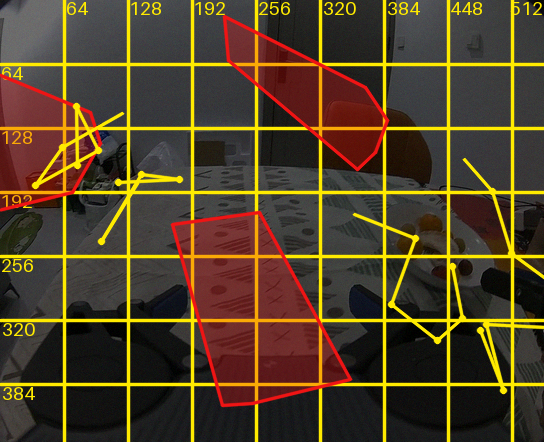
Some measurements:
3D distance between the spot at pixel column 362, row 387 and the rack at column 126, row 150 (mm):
2001
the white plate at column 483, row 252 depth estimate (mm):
304
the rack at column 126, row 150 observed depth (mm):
1614
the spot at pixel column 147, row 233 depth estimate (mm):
353
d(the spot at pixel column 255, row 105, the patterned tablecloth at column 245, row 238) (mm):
1487
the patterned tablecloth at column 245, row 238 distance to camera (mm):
349
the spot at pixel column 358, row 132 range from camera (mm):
792
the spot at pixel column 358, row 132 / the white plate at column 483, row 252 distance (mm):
613
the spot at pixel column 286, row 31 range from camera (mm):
1285
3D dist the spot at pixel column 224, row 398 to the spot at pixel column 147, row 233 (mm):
355
